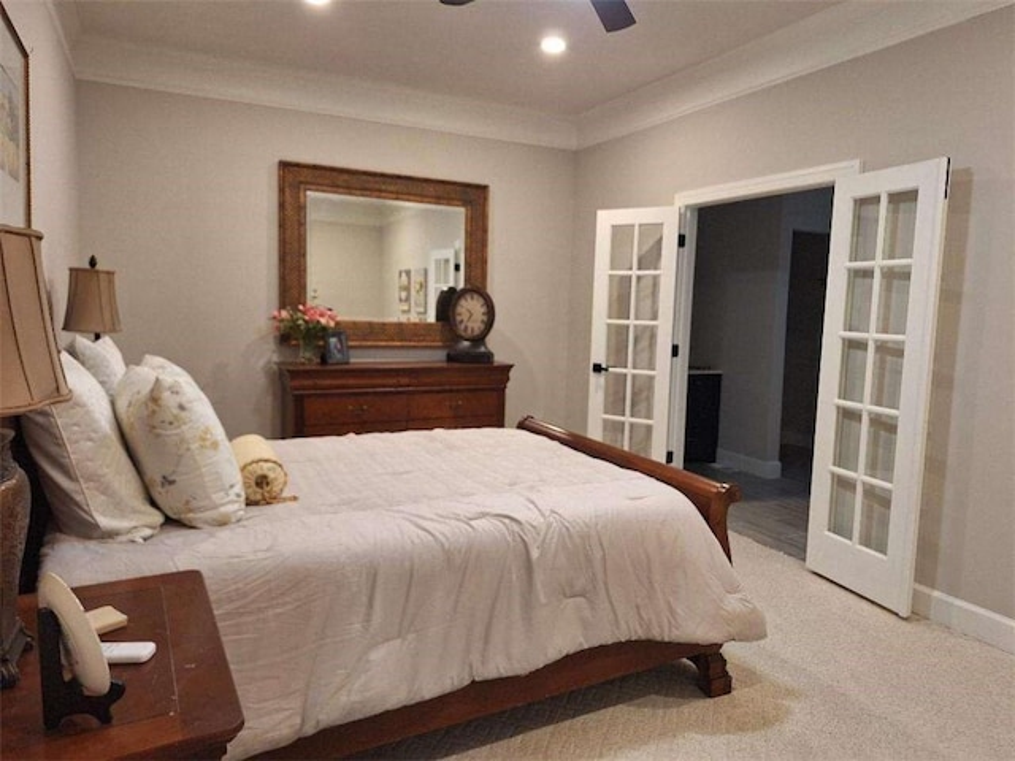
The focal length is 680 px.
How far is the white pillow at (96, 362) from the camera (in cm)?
233.6
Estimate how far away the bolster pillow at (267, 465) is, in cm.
220.1
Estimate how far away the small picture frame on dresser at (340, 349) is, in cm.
447.7
